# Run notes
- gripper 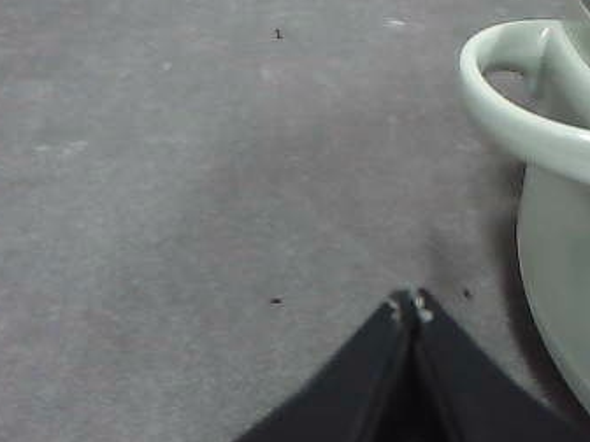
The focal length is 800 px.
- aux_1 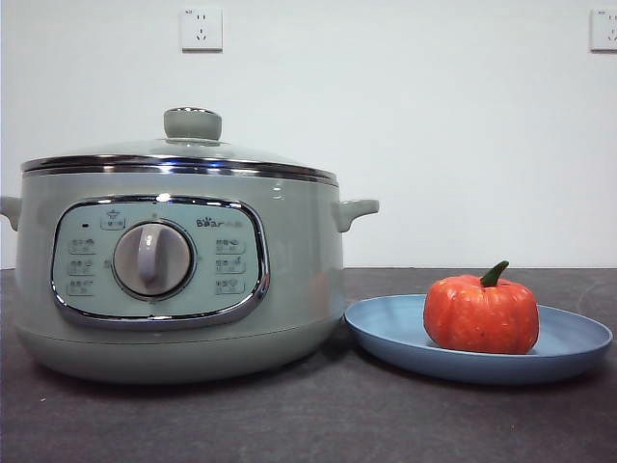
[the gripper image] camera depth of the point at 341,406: 9.4 cm
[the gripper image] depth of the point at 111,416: 27.5 cm
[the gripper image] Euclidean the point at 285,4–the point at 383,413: 47.9 cm
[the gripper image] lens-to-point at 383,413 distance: 10.0 cm
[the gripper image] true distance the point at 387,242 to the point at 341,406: 24.4 cm
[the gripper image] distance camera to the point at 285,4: 54.6 cm
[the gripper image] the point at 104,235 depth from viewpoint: 35.0 cm
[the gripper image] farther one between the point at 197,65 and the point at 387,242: the point at 197,65
